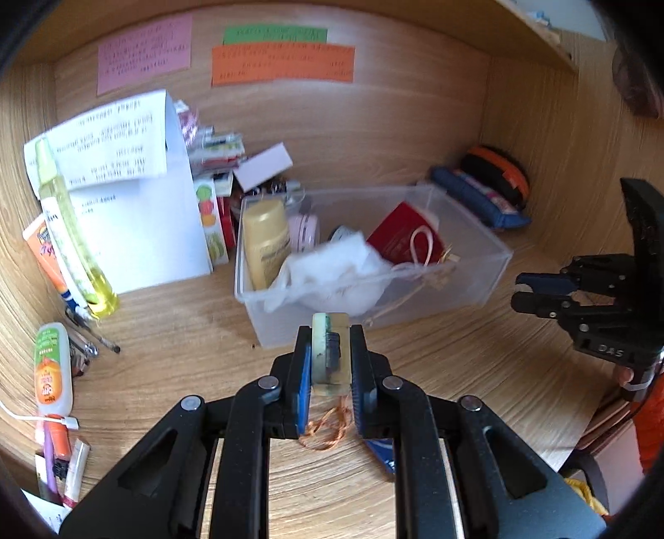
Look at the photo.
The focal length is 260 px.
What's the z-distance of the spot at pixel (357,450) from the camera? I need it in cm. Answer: 14.3 cm
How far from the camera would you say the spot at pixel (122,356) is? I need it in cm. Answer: 17.6 cm
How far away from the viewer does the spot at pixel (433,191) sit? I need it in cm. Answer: 31.2 cm
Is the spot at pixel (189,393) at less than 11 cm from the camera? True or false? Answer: false
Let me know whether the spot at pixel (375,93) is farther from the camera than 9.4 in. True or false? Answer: true
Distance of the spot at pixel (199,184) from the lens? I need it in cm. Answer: 22.5 cm
